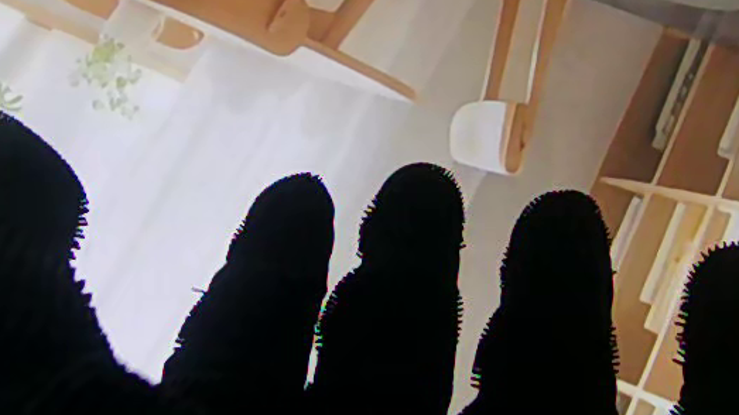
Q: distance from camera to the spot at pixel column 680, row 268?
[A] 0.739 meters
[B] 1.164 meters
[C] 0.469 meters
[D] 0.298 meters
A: [C]
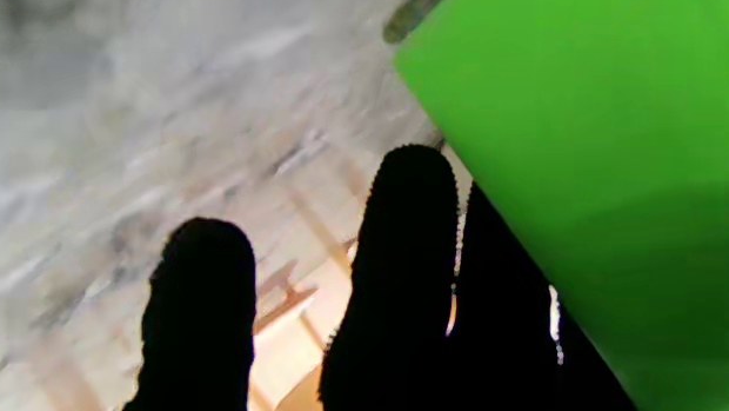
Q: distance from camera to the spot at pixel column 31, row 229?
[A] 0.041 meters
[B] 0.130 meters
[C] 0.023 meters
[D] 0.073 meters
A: [B]
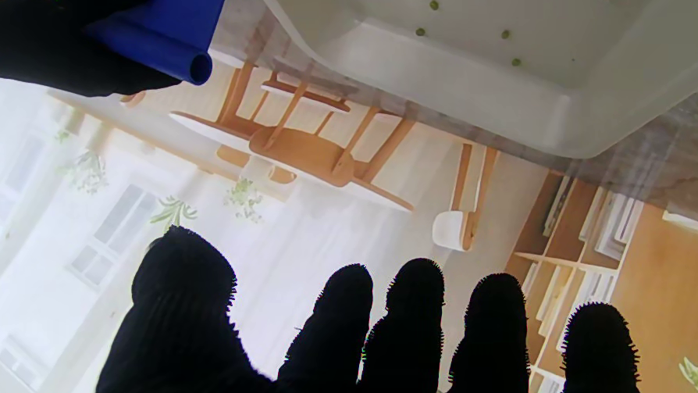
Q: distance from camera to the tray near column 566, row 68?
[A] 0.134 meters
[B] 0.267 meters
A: [B]
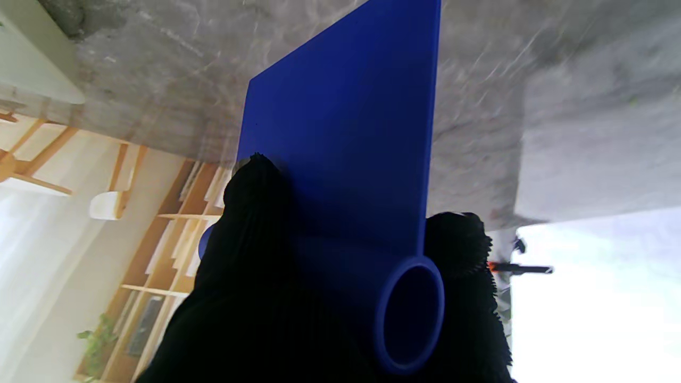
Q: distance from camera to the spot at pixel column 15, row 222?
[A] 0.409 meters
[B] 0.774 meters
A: [A]
